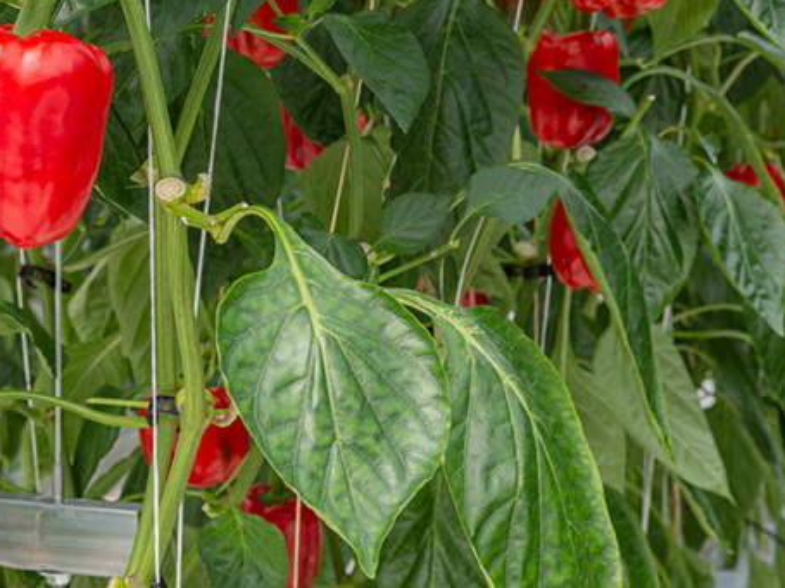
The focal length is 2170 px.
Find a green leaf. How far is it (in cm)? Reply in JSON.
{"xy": [335, 390], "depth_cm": 84.8}
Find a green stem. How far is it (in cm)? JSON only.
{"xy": [54, 402], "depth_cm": 105.6}
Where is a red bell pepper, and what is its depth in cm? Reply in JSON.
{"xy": [9, 131], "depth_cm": 87.2}
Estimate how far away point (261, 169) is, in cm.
113.8
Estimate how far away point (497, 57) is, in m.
1.251
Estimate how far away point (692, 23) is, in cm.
144.9
